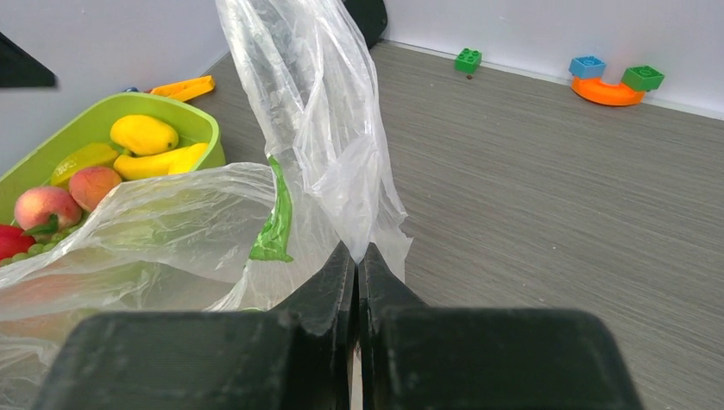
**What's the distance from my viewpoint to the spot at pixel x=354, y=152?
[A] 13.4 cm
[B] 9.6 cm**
[A]

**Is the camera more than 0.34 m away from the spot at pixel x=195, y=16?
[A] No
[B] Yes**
[B]

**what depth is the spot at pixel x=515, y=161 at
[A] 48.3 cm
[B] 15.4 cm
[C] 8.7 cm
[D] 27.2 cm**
[A]

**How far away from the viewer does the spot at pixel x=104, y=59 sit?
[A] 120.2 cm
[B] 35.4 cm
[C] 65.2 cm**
[C]

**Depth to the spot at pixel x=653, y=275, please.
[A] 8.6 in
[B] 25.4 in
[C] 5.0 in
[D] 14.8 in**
[D]

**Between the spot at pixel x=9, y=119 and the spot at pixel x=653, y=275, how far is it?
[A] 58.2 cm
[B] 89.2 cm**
[B]

